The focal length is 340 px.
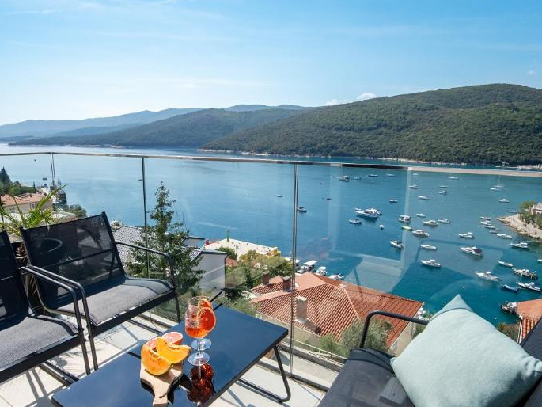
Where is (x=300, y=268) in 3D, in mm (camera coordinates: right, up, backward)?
(197, -448, -2406)

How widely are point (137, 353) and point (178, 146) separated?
59.1 feet

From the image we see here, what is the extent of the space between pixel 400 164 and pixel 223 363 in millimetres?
1429

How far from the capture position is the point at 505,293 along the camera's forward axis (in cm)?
177

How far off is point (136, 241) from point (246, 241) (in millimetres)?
1087

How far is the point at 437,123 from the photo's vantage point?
10.9 m

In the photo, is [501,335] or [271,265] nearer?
[501,335]

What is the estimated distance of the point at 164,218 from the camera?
3.28m

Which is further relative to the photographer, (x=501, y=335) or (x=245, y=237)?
(x=245, y=237)

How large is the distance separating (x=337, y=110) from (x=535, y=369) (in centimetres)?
2237

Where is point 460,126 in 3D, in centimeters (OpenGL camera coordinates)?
(587, 241, -1084)

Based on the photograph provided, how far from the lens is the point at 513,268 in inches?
69.2

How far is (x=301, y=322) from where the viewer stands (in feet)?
7.82

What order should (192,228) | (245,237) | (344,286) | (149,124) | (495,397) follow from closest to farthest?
(495,397), (344,286), (245,237), (192,228), (149,124)

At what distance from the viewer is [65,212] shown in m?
3.43

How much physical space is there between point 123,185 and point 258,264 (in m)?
1.63

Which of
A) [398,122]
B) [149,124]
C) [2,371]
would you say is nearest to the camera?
[2,371]

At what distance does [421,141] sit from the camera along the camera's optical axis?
316 inches

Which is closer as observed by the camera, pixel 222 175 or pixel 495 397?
pixel 495 397

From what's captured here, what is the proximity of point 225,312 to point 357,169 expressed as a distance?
1.17 metres

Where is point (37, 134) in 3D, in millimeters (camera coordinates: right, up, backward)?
(-33630, 9989, -47320)

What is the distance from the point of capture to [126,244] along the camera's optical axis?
8.60ft

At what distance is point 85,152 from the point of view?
11.5 feet
